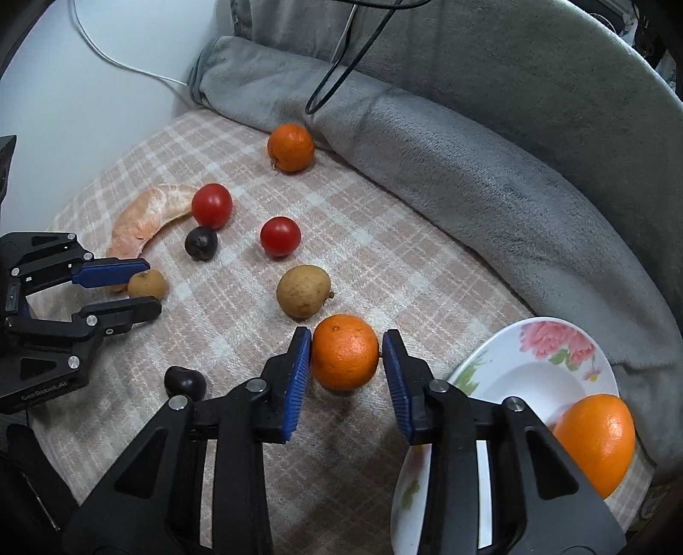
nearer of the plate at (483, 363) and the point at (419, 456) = The point at (419, 456)
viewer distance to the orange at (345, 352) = 4.1 inches
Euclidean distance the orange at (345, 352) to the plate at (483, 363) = 2.7 inches
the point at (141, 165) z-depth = 8.4 inches
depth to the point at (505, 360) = 4.5 inches
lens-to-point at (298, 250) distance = 6.7 inches
